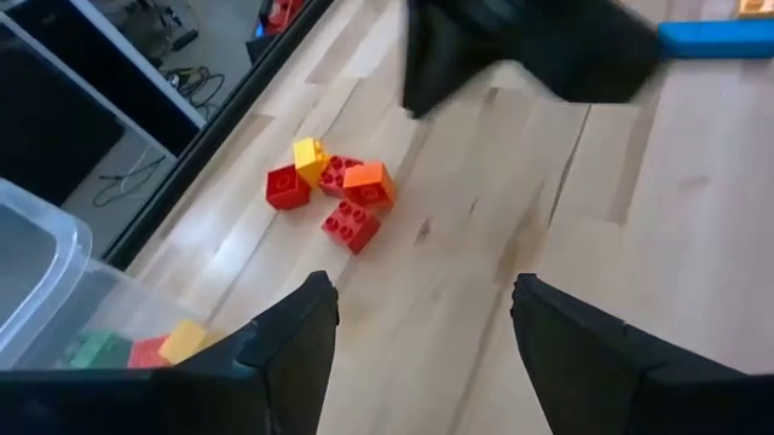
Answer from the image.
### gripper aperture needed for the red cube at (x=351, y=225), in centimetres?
Approx. 3.6 cm

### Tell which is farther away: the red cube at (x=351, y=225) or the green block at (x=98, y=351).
The red cube

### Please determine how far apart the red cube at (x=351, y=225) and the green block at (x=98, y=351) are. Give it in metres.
Approx. 0.174 m

